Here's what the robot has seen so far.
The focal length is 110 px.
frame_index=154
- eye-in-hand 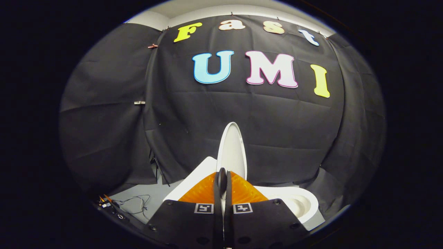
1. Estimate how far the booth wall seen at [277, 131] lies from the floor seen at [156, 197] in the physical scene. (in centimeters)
136.6
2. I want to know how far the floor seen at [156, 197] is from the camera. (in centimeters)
83.0
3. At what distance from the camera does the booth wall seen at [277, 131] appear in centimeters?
70.3
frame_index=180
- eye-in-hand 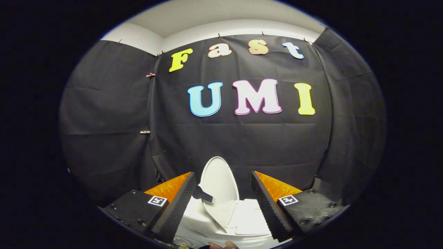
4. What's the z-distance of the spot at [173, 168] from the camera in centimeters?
100.2
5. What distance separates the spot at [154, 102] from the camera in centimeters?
102.9
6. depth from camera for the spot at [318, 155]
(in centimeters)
72.0
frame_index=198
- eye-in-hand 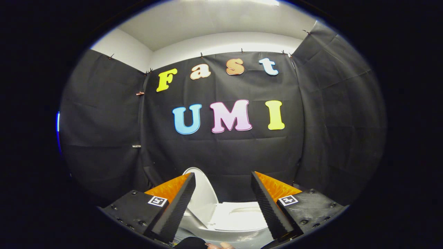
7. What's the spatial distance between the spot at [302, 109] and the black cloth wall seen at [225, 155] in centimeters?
93.3
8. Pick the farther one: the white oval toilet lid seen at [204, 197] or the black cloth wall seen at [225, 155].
black cloth wall
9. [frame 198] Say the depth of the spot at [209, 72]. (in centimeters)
112.0
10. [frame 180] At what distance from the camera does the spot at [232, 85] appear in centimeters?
85.2
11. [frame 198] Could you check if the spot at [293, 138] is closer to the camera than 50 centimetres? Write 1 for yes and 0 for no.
0
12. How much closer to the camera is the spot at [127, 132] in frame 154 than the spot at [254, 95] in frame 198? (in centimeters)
30.2
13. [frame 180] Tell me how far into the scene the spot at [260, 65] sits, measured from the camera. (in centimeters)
81.4
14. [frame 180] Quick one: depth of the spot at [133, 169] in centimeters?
79.1
